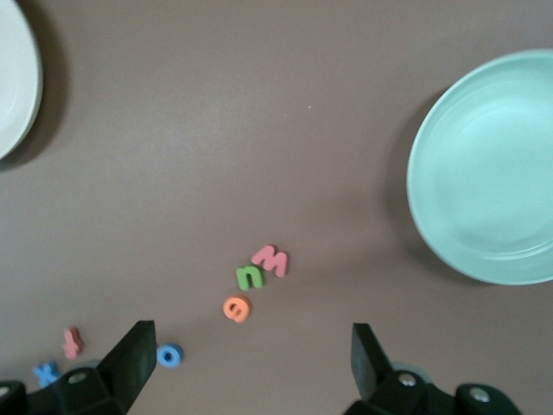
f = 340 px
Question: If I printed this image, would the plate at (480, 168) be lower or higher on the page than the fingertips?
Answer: The plate at (480, 168) is higher in the image.

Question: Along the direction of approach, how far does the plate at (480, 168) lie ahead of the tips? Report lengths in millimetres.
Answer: Approximately 150 millimetres.

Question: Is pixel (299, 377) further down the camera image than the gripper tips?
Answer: Yes.

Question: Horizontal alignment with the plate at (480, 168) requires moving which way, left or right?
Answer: I'm going with right.

